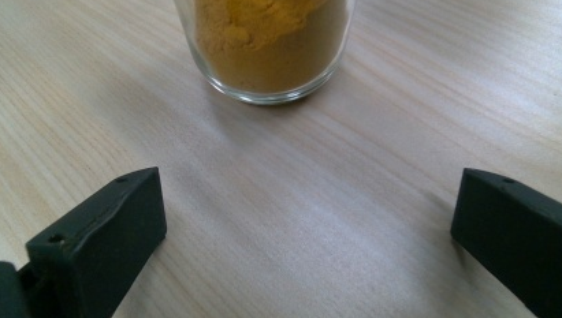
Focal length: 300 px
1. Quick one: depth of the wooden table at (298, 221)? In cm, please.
12.6cm
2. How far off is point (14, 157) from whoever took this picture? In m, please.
0.143m
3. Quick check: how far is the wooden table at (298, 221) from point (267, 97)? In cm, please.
6.3cm
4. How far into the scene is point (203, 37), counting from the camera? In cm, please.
12.5cm
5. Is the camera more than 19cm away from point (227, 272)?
nope
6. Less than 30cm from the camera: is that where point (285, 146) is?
yep
